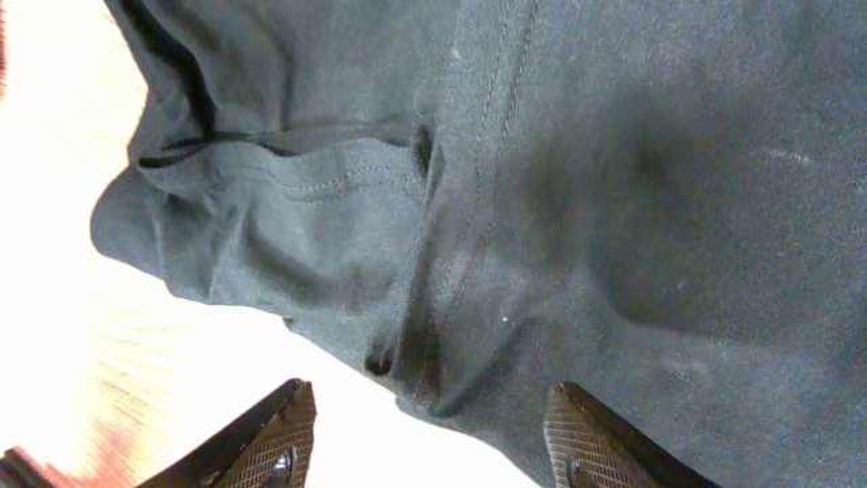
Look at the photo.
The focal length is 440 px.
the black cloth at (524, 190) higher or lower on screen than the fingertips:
higher
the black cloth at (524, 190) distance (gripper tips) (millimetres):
71
